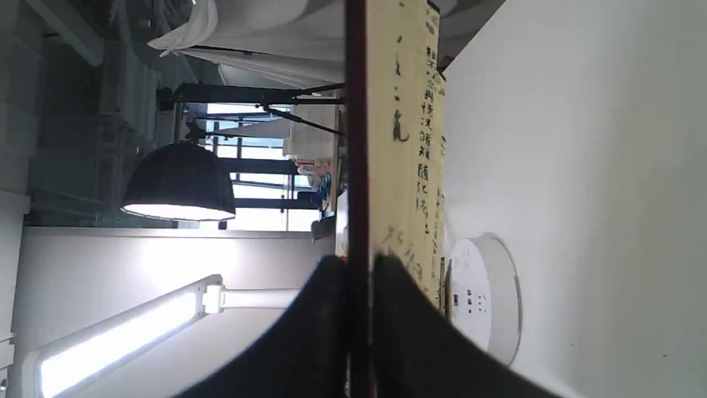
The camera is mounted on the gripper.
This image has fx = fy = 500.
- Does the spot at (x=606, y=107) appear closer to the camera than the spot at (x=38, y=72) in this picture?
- Yes
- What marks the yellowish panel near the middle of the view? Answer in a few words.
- Dark handwritten-style characters
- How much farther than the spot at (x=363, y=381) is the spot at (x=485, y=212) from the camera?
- 502 millimetres
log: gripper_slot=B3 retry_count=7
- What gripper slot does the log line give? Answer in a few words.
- Slot B3
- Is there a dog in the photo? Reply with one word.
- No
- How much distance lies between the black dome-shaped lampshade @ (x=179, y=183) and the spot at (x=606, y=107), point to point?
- 3335 millimetres
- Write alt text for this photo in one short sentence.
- A tilted view of a room with a pale surface, a dark hanging lamp and a yellowish panel with writing.
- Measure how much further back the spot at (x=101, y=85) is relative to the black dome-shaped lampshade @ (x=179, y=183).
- 1487 millimetres
